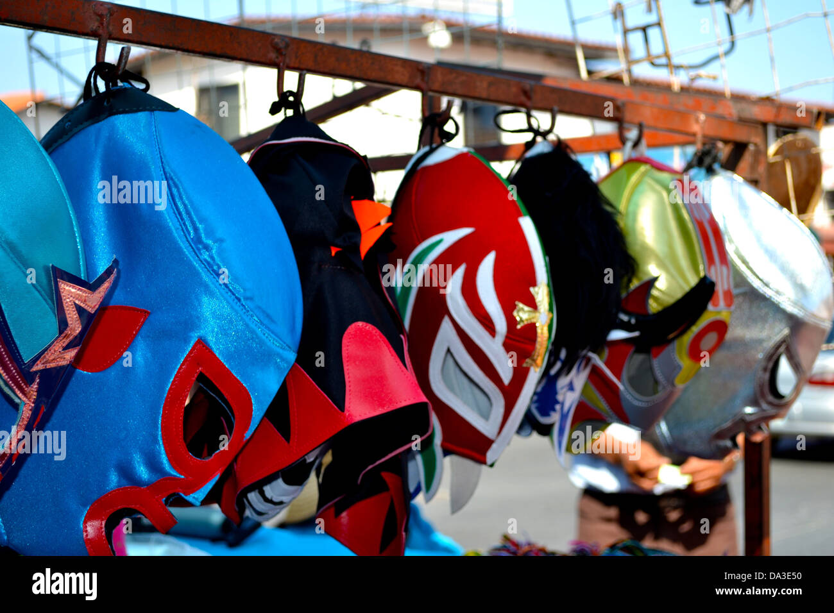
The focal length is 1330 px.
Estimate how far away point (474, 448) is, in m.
1.187
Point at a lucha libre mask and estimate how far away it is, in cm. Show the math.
Pixel: (334, 354)
Edges: (317, 127), (344, 544)
Span in pixels = √((344 − 317)² + (544 − 127)²) = 418 px
Actual span ≈ 33.0 cm
Depth = focal length × actual span ÷ span in pixels = 1330 × 33.0 ÷ 418 = 105.0 cm
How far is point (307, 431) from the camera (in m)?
1.032
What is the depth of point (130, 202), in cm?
97.7
